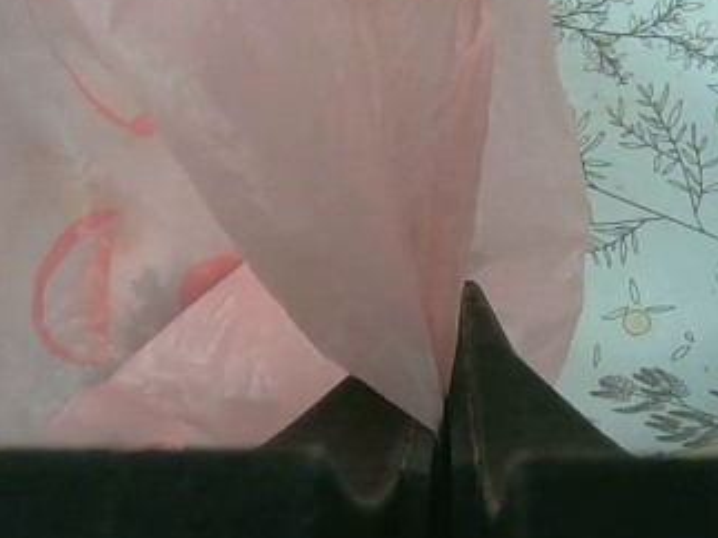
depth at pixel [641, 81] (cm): 26.5
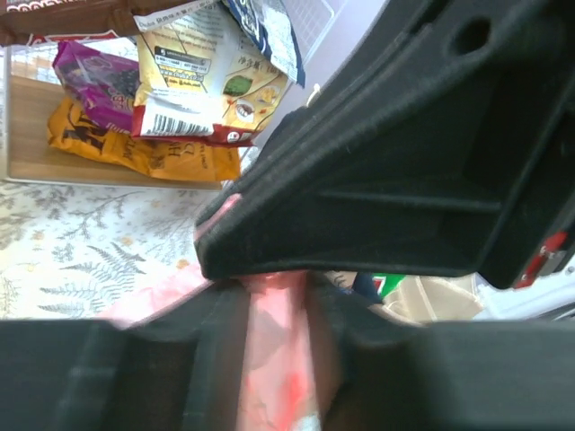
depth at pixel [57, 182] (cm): 45.1
